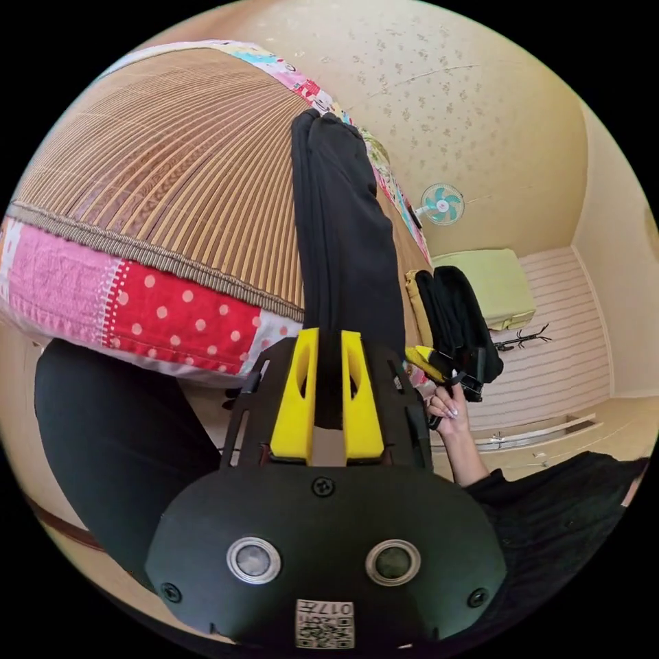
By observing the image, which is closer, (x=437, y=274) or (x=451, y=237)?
(x=437, y=274)

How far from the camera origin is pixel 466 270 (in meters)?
1.741

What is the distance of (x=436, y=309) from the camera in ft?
1.956

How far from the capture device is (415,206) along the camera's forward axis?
4.567ft

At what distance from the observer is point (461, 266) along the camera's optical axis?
5.799 ft

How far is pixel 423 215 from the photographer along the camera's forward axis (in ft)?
4.279

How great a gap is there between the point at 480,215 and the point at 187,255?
88.93 inches

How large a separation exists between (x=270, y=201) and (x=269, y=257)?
0.279 feet

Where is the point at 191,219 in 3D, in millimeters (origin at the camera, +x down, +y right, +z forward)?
(-98, -119, 117)

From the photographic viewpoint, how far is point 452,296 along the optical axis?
0.587 metres

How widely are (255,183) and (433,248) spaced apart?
2135 millimetres

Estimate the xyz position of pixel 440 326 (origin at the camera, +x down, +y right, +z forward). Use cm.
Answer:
(-3.7, 35.8, 59.6)

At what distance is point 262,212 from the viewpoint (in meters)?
0.179

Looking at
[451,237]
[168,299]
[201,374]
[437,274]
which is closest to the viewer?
[168,299]

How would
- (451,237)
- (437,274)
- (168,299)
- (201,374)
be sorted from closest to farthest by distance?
(168,299) < (201,374) < (437,274) < (451,237)

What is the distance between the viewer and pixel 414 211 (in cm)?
130.6

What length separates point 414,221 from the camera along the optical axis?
1.284 metres

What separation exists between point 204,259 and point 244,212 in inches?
2.96

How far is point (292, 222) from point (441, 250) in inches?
85.03

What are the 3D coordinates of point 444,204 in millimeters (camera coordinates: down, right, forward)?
(-1020, 851, 1142)

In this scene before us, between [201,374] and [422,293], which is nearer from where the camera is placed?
[201,374]

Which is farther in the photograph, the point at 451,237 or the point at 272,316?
the point at 451,237

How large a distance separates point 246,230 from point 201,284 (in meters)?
0.075
